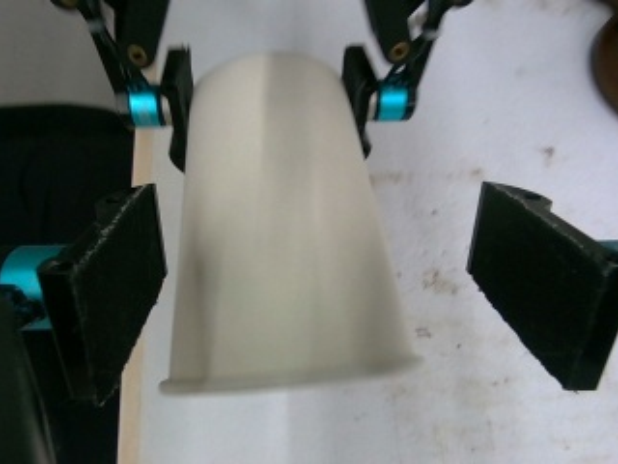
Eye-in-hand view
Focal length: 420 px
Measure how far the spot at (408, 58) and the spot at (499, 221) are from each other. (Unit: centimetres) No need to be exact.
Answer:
7
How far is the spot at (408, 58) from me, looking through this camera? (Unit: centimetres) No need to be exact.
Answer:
15
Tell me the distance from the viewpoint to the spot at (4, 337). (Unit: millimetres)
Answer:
57
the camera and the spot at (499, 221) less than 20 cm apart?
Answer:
Yes.
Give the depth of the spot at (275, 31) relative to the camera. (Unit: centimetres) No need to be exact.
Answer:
30
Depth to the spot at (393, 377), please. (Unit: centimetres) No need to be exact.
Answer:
24
